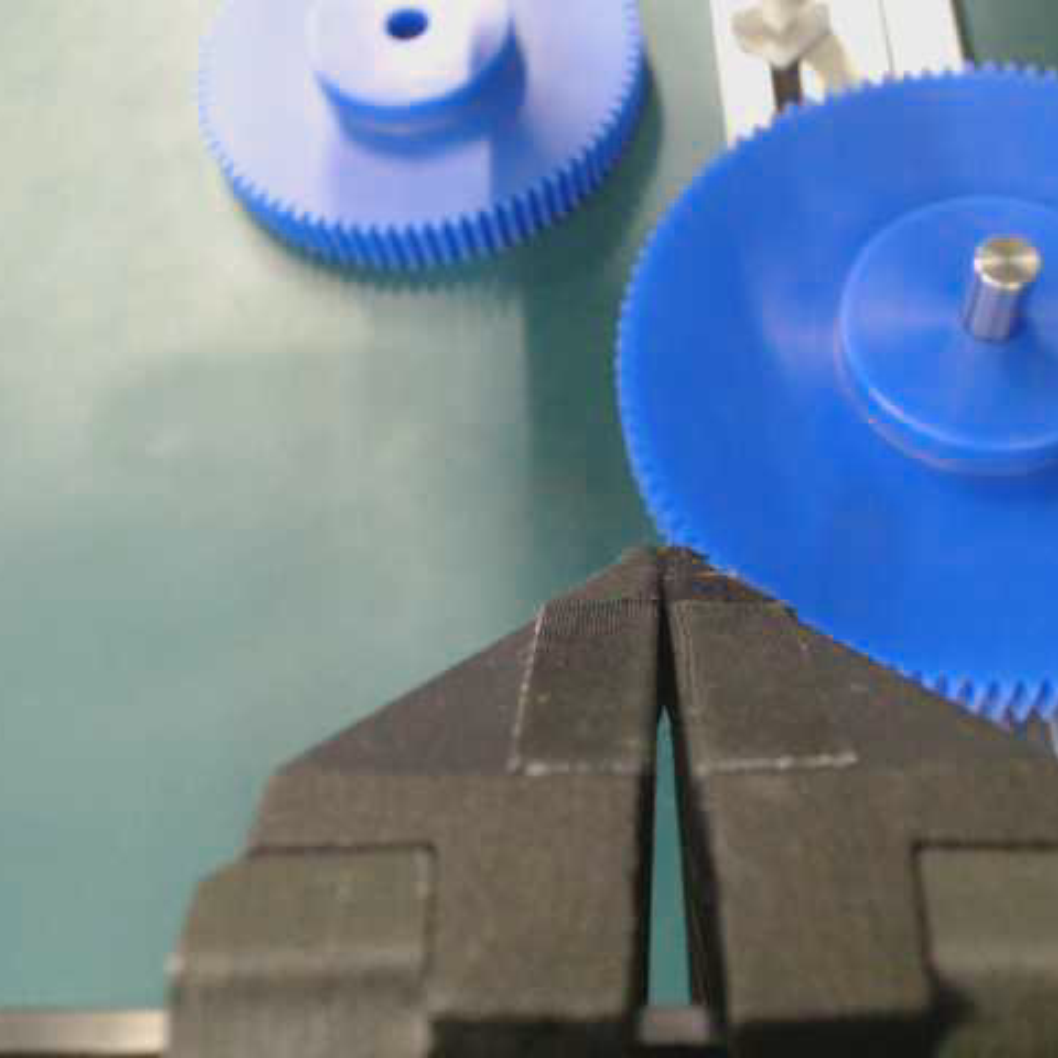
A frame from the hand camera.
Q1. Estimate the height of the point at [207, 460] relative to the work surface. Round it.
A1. 0 centimeters

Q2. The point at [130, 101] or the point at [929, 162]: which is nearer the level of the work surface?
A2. The point at [130, 101]

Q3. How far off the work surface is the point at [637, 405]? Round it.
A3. 5 centimeters

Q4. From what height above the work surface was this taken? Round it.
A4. 30 centimeters

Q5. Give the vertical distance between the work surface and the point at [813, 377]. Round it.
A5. 5 centimeters

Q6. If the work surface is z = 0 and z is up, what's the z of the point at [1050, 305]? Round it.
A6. 6 centimeters

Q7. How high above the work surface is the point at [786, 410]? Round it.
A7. 5 centimeters

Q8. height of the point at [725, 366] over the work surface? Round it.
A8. 5 centimeters

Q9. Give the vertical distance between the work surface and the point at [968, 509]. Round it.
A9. 5 centimeters

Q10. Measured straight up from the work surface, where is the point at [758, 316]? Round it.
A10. 5 centimeters

